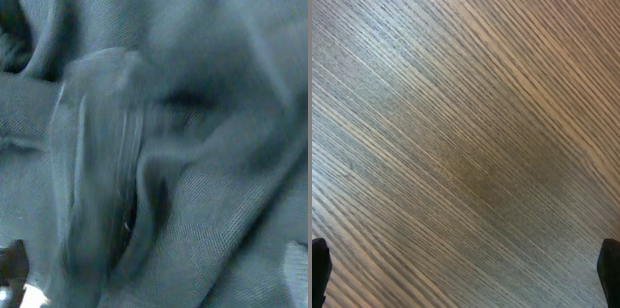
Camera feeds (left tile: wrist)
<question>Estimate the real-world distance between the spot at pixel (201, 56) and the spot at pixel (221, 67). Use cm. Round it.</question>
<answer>1</answer>
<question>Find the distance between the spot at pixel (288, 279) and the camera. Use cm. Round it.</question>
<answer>9</answer>
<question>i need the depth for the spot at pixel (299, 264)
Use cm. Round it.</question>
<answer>8</answer>
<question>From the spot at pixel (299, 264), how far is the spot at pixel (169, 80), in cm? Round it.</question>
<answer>8</answer>
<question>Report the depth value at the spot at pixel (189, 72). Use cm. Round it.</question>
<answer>11</answer>
